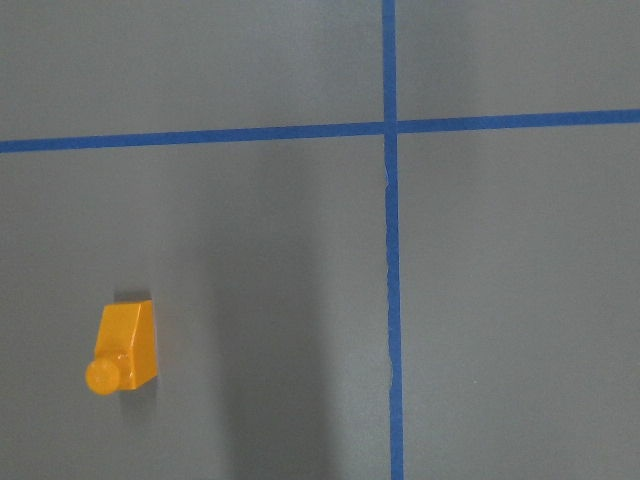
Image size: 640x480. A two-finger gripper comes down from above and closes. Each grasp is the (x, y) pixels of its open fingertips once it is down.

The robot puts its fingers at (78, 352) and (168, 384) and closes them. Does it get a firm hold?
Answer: Yes

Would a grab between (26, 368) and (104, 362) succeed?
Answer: No

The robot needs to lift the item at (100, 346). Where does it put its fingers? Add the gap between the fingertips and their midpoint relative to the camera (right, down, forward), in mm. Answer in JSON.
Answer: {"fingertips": [[86, 344], [156, 356]], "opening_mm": 58, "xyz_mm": [-155, 87, 359]}

